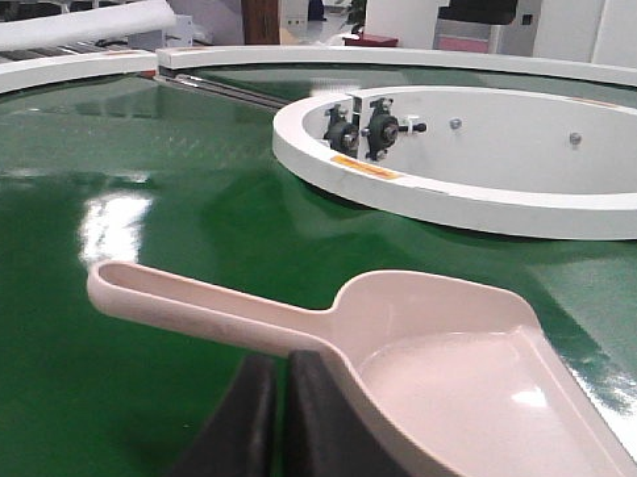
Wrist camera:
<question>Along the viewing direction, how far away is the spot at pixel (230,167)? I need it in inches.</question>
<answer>30.7 in</answer>
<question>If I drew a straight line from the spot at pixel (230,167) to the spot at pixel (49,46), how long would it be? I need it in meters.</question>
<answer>1.140 m</answer>
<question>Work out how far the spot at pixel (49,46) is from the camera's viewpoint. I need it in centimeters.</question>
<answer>166.1 cm</answer>
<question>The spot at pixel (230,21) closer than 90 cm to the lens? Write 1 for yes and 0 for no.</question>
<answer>0</answer>
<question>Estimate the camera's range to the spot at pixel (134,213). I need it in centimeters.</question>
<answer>62.7 cm</answer>
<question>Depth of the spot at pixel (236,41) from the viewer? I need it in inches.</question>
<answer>81.9 in</answer>
